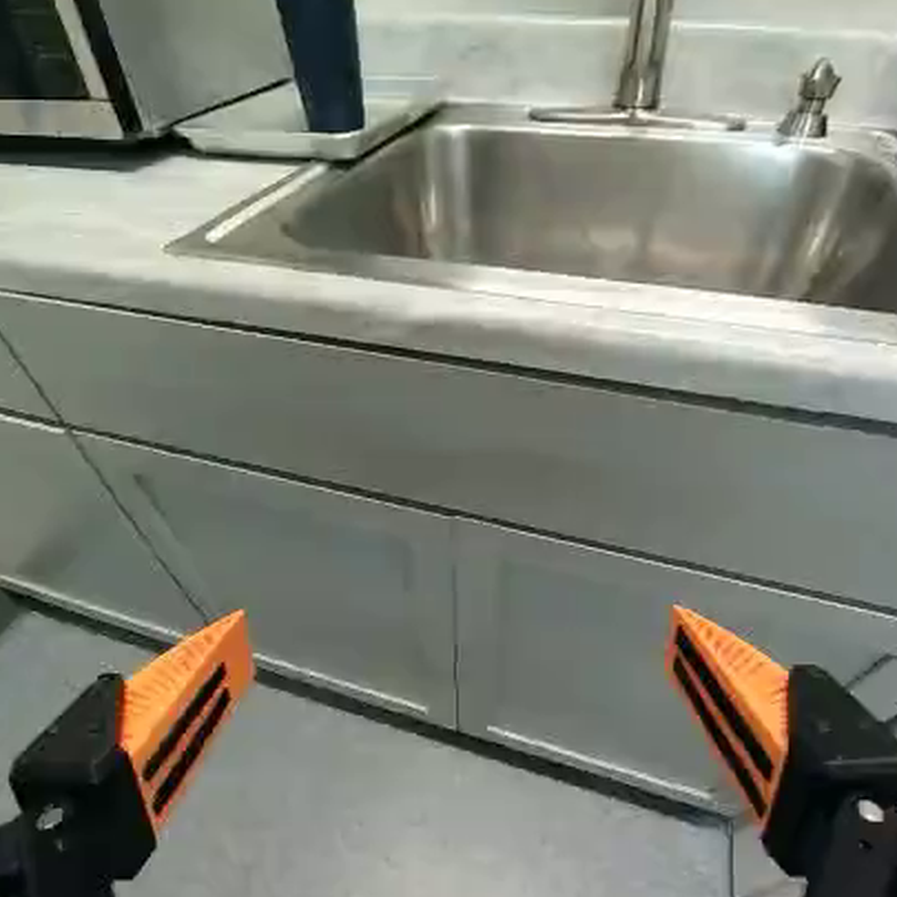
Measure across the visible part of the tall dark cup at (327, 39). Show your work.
Physical size ≈ 7.4 cm
Edge pixels: (288, 45), (356, 36)
Size in the image = √((356 - 288)² + (45 - 36)²) = 69 px
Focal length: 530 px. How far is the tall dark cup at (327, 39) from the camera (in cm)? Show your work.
Distance = focal length × physical size / size in the image = 530 × 7.4 / 69 = 56.8 cm
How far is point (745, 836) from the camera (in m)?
0.85
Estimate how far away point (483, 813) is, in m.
0.92
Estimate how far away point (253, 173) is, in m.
0.55
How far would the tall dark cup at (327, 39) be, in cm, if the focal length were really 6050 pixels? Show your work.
Distance = focal length × physical size / size in the image = 6050 × 7.4 / 69 = 648.8 cm
